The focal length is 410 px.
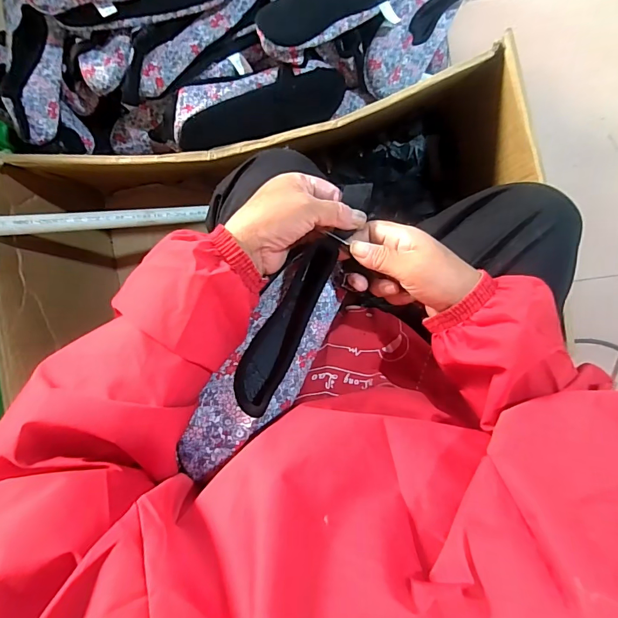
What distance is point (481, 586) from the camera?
0.721 feet

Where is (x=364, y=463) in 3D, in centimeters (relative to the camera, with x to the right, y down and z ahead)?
(4.0, 11.2, 29.8)

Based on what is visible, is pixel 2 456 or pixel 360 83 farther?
pixel 360 83

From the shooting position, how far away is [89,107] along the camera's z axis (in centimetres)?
65.8

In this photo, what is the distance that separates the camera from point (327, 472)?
0.920 feet

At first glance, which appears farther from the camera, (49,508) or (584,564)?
(49,508)

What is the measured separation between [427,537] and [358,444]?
7.4 centimetres

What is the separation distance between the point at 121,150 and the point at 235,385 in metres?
0.519

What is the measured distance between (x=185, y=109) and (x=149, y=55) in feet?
0.327

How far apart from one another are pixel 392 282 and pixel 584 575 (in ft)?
0.782

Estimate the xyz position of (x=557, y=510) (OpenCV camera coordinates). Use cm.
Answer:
(14.3, 11.6, 23.7)

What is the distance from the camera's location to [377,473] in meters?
0.296

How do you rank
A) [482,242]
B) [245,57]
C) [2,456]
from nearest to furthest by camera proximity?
[2,456] → [482,242] → [245,57]

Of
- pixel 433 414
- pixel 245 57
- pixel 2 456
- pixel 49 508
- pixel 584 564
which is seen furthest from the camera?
pixel 245 57

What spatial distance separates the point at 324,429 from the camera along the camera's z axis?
1.021 feet

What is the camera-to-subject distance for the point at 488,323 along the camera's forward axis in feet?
1.090

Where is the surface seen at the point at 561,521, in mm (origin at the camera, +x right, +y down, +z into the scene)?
(142, 120, 232)

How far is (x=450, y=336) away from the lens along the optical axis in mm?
360

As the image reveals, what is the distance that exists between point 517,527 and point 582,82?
960 millimetres

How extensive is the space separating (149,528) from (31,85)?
0.645 meters

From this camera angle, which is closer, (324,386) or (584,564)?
(584,564)

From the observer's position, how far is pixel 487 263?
1.544 feet

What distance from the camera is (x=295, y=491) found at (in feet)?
0.846
